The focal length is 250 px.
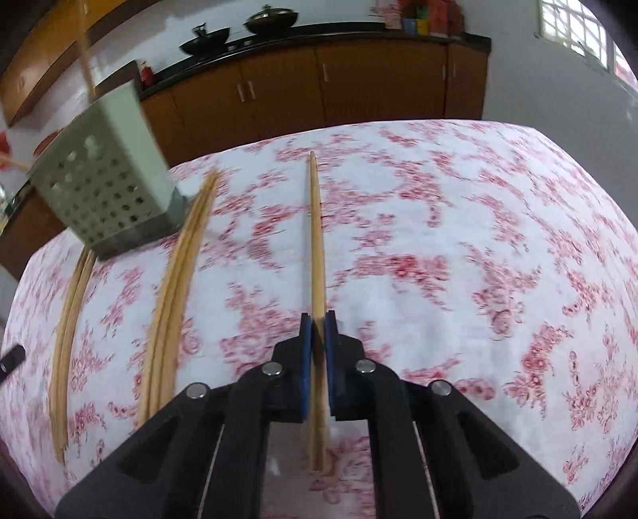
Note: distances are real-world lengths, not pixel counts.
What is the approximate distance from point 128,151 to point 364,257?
0.191 meters

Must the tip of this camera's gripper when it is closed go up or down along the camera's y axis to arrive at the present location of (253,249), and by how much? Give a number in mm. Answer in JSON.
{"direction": "up", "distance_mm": 45}

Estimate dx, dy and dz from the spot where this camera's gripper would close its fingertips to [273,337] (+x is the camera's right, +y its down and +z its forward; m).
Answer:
(-0.026, 0.006, 0.000)

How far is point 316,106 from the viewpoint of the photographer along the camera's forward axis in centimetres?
113.1

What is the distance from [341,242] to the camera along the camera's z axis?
6.54 inches

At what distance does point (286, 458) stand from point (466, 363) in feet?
0.337

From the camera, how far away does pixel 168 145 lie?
1085mm

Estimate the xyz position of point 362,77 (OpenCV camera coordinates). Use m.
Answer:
(0.238, -0.975, 1.022)

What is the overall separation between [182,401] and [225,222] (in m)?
0.161

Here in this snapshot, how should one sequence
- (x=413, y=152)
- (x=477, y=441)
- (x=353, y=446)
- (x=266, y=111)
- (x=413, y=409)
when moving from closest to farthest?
(x=477, y=441)
(x=413, y=409)
(x=353, y=446)
(x=413, y=152)
(x=266, y=111)

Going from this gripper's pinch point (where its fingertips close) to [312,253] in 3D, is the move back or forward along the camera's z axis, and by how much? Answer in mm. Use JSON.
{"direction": "forward", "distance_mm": 31}

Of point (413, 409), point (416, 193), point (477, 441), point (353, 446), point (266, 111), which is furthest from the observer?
point (266, 111)

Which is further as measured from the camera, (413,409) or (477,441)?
(413,409)

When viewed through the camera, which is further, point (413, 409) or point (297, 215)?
point (297, 215)

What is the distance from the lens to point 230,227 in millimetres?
191

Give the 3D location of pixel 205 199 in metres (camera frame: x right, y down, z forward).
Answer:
(-0.112, -0.061, 0.220)

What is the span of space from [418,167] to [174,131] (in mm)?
1349

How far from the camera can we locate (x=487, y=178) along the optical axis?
19.7 cm

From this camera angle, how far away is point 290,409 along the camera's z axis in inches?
2.58

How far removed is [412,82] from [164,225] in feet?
4.868

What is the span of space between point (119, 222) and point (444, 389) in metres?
0.263

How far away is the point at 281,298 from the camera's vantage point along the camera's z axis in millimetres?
145

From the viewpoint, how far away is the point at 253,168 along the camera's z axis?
0.810 ft

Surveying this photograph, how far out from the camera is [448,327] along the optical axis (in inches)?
4.64

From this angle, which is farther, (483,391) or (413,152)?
(413,152)

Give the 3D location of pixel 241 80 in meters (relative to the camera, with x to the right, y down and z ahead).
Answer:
(-0.377, -0.891, 0.933)

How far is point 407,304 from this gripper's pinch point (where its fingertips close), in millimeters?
51
